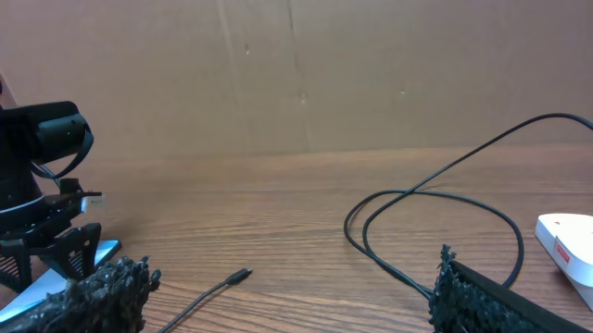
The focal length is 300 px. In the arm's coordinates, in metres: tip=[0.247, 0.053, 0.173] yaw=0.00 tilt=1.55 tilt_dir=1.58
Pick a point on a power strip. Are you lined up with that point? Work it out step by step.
Power strip: pixel (557, 236)
Where the gripper would land if lowered straight down: below the image
Offset right in the image ≈ 0.224 m
Offset up in the image ≈ 0.152 m
Image right, in the arm's axes = (cos(yaw), sin(yaw)) = (cos(0.00), sin(0.00)) = (1.000, 0.000)
Image up, in the arm's axes = (-sin(yaw), cos(yaw)) = (0.000, 1.000)
Move = offset right × image right + offset up × image up = 0.224 × (1.000, 0.000) + 0.152 × (0.000, 1.000) = (0.224, 0.152) m
Target = tip + move = (0.247, 0.053) + (0.224, 0.152) = (0.471, 0.205) m
Length of the move = √(0.224² + 0.152²) = 0.271 m
Lined up (within 0.02 m)? 0.271 ≥ 0.02, so no
